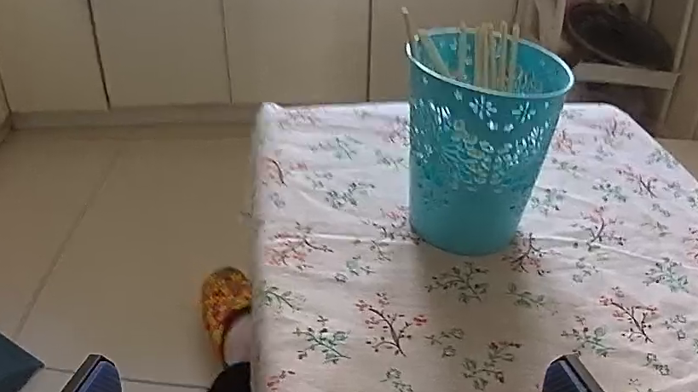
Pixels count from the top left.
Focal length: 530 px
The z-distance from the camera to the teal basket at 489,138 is 35.9 cm.
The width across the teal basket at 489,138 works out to 11.4 cm.
